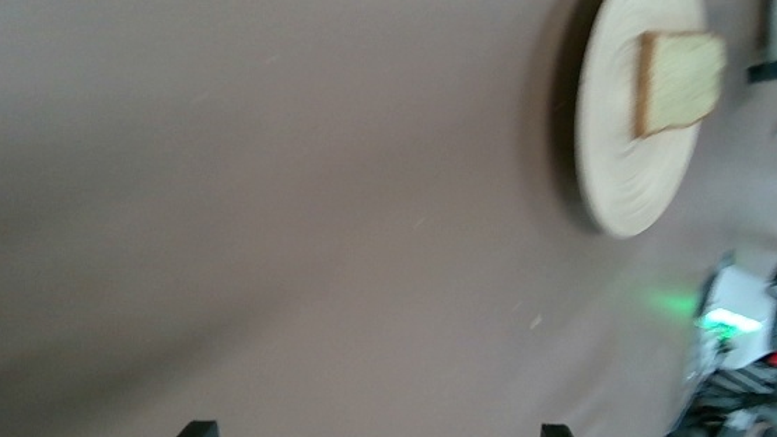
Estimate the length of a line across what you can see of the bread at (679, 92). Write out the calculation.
Real span: about 10.6 cm
Edge pixels: (679, 32), (679, 128)
Span in the image = 128 - 32 = 96 px
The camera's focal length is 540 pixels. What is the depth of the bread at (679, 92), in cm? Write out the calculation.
Depth = focal length * real span / span in the image = 540 * 10.6 / 96 = 59.6 cm
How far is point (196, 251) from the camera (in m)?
0.294
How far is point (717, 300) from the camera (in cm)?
100.5
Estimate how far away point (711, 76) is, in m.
0.646
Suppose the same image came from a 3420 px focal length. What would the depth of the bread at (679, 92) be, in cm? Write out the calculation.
Depth = focal length * real span / span in the image = 3420 * 10.6 / 96 = 377.6 cm
